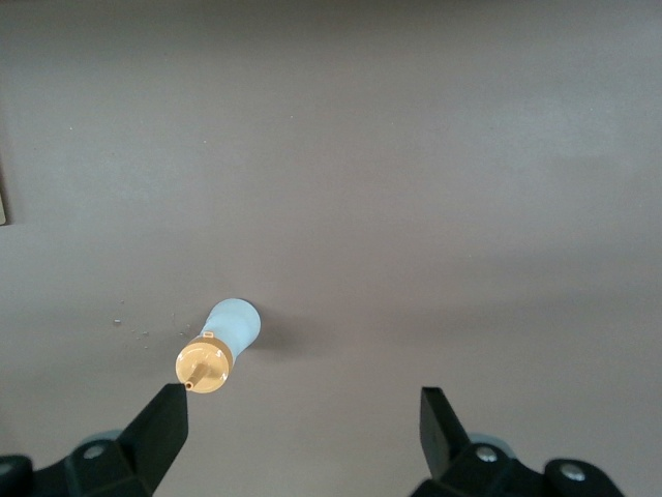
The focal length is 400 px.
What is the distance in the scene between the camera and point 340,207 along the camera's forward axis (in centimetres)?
53.4

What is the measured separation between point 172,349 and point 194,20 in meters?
0.435

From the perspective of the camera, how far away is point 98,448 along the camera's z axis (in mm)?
108

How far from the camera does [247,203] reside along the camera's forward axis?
531mm

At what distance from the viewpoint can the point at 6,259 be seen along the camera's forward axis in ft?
1.758

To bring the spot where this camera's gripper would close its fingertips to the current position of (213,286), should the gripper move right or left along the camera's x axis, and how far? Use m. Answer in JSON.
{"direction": "left", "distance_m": 0.152}

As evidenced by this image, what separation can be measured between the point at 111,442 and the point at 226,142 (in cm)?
46.1

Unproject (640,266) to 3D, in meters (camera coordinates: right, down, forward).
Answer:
(0.426, 0.023, 0.550)

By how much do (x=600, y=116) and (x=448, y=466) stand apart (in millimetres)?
577

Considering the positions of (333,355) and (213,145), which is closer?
(213,145)

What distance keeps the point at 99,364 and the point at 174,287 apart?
157mm

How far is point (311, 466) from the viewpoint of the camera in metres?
0.580

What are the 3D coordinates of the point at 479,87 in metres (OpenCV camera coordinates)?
(0.190, -0.212, 0.518)

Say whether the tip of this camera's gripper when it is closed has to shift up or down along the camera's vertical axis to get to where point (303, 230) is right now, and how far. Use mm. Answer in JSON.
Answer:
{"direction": "up", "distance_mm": 86}

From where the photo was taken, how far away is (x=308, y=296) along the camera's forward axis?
0.548 meters

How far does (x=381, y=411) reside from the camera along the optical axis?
1.872 ft

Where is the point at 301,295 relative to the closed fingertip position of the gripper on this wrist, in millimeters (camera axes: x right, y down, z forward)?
(-33, 2, 384)

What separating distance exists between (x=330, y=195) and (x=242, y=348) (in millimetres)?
223

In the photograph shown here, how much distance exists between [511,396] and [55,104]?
735 millimetres

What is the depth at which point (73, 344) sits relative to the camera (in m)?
0.552

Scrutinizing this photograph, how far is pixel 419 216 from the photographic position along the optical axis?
537 millimetres

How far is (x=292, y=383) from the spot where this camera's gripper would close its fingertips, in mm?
422

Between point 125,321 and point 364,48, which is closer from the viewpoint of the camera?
point 364,48

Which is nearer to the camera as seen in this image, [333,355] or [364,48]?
[364,48]

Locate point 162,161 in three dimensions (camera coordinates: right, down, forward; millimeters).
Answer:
(-224, -117, 523)
